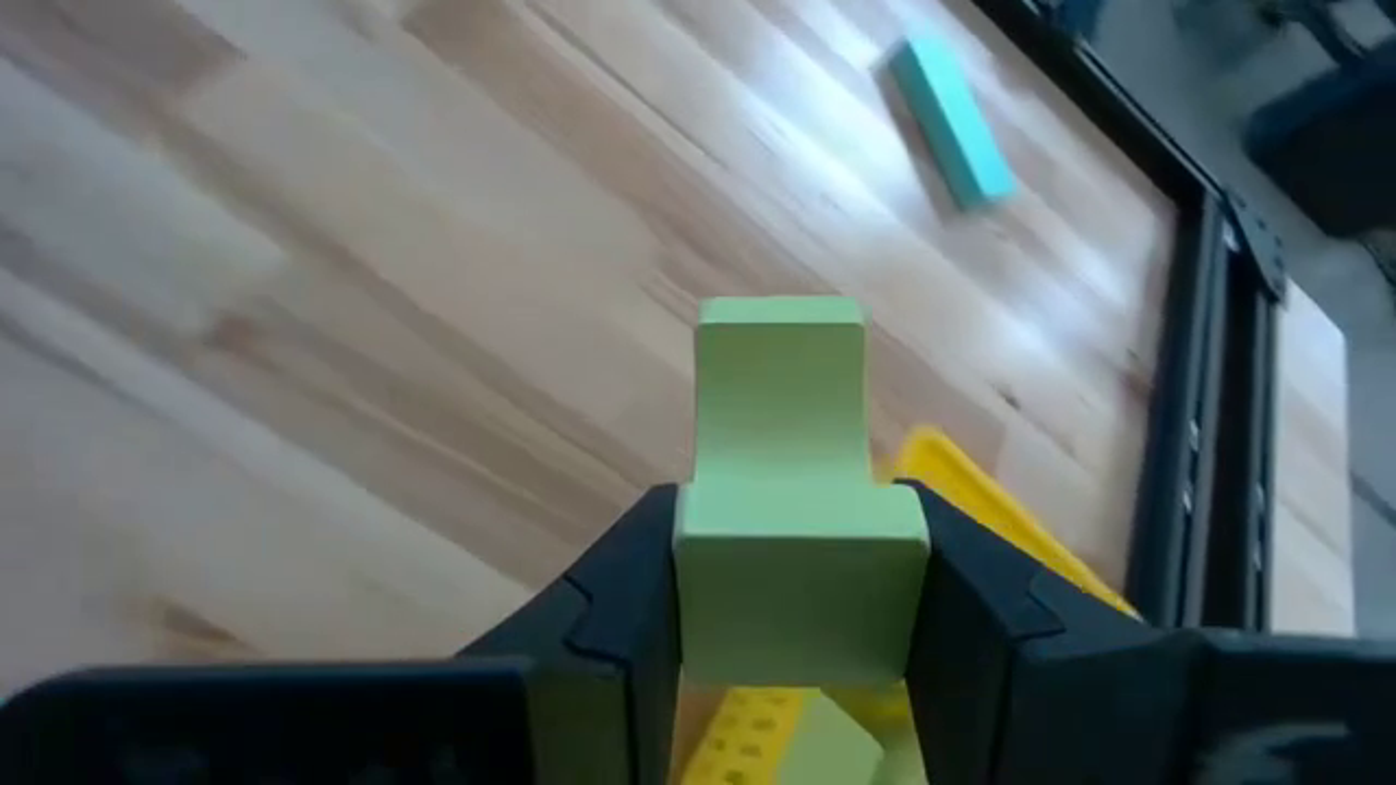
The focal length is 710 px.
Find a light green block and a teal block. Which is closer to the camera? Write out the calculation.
Light green block: at (801, 546), depth ≈ 9.0 cm
Teal block: at (928, 75), depth ≈ 34.8 cm
Depths: 9.0 < 34.8
Closer: light green block
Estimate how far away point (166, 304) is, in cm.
18.4
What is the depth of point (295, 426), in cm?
19.0
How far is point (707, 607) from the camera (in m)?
0.093
